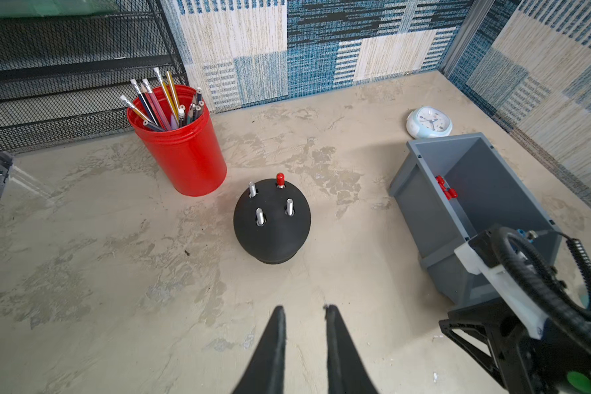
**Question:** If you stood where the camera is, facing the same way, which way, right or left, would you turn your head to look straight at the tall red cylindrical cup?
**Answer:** left

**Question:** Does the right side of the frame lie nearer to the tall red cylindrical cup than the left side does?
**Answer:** no

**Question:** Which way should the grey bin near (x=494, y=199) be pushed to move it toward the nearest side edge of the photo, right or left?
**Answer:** right

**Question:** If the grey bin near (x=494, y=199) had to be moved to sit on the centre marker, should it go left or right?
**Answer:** left

